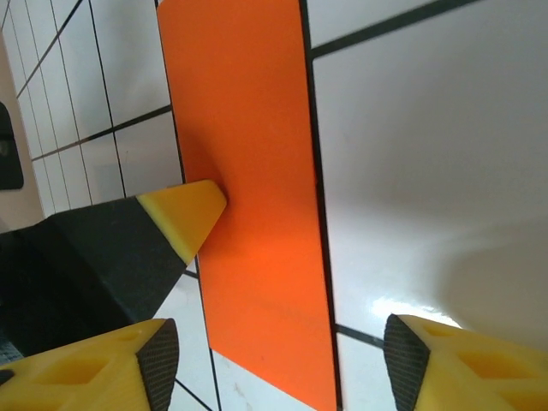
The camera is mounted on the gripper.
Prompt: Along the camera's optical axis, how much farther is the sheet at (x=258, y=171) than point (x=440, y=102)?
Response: around 5.8 centimetres

